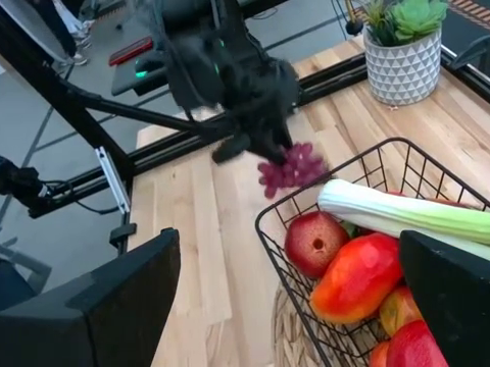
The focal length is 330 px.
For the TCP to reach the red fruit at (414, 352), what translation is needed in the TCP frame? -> Right 10.5 centimetres, then down 15.4 centimetres, then forward 9.6 centimetres.
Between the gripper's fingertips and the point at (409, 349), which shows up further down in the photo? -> The point at (409, 349).
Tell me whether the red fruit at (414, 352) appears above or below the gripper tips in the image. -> Below.
